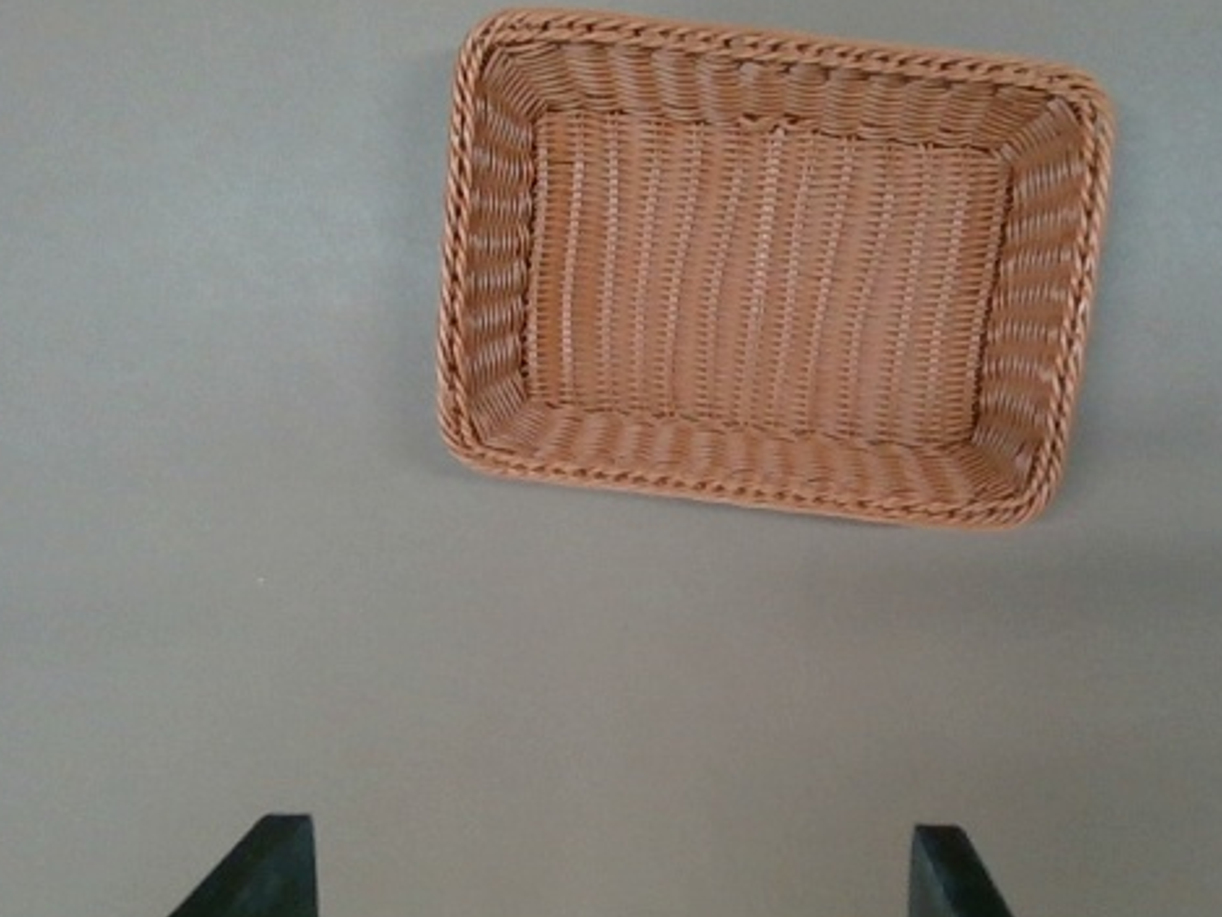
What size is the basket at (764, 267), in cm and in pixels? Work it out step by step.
Physical size ≈ 34.2 cm
Edge pixels: (445, 233), (1087, 305)
Size in the image = √((1087 - 445)² + (305 - 233)²) = 646 px
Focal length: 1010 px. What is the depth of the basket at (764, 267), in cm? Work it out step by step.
Depth = focal length · physical size / size in the image = 1010 · 34.2 / 646 = 53.5 cm
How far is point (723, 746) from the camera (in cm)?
64.9
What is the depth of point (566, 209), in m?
0.590
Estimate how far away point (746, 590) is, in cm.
63.0
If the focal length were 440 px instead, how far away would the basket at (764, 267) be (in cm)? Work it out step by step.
Depth = focal length · physical size / size in the image = 440 · 34.2 / 646 = 23.3 cm
